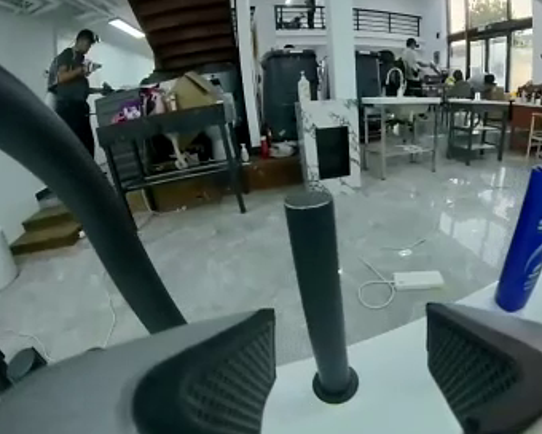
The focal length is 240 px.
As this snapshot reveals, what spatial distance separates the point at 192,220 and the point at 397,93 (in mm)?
2455

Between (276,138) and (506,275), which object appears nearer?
(506,275)

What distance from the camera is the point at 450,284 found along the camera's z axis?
0.890 m

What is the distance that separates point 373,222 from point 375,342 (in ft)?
4.656

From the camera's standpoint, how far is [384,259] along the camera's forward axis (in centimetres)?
117.7

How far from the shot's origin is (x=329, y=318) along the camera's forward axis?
157mm

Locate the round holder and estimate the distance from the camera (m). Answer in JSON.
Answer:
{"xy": [335, 391], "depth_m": 0.198}

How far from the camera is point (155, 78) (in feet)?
8.875

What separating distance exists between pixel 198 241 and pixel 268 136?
1333 mm

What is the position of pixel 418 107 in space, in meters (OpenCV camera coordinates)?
(1.432, -1.113, 1.940)

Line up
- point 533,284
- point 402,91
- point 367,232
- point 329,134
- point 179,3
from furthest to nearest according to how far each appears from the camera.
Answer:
point 179,3, point 402,91, point 329,134, point 367,232, point 533,284

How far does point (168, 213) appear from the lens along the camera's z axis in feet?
7.550

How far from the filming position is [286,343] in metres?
0.898

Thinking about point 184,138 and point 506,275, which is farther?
point 184,138

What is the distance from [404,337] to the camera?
229 mm

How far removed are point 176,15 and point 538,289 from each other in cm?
413.8

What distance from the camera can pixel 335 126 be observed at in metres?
1.759

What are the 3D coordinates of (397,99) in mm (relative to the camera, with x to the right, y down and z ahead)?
(1143, -1119, 1872)
